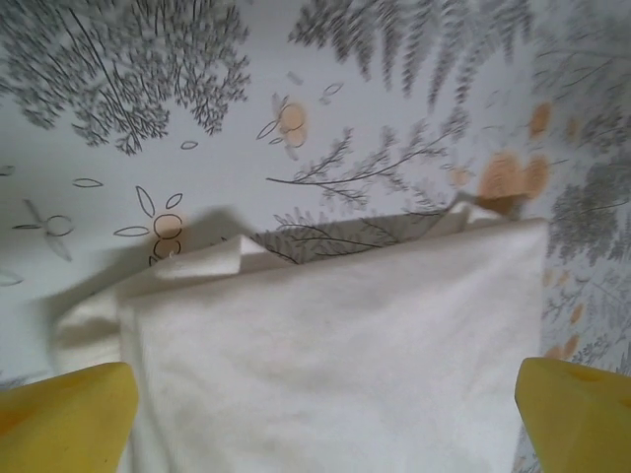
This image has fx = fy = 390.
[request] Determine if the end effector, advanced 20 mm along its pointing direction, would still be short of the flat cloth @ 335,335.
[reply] yes
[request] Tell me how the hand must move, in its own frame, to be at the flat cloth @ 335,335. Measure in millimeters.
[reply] right: 5, then down: 37, then forward: 59
